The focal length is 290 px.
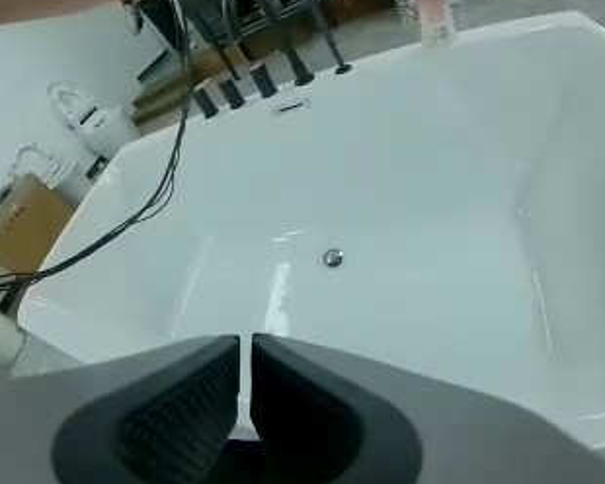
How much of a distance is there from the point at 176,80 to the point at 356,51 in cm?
197.8

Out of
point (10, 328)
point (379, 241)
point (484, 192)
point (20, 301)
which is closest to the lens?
point (484, 192)

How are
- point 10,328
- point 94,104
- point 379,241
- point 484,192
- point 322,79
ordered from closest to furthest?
point 322,79
point 484,192
point 379,241
point 10,328
point 94,104

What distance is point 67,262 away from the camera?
73.8cm

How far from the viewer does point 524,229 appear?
706 millimetres

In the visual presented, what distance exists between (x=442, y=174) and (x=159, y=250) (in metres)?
0.953

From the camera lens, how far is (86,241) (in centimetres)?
80.5

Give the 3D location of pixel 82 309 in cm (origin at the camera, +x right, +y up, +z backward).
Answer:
(-66.1, -23.2, -75.9)

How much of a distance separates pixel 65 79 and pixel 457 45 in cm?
348.5

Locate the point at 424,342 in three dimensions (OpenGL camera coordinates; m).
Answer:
(0.300, -0.249, -0.714)

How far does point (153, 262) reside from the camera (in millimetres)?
982

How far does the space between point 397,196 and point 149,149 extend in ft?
2.627

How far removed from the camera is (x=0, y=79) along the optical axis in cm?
156.1

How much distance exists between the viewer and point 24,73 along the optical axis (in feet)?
5.762

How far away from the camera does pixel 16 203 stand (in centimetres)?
135.8

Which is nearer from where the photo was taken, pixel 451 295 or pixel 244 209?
pixel 451 295

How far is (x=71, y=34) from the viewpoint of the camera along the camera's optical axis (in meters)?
2.125

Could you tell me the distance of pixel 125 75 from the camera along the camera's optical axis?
2871 mm

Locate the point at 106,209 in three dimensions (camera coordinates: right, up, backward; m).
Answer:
(-0.672, 0.095, -0.874)

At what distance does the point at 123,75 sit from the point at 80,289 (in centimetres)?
340.1

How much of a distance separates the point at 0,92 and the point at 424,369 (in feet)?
11.435

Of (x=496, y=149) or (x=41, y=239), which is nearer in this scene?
(x=496, y=149)

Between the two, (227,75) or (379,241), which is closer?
(379,241)
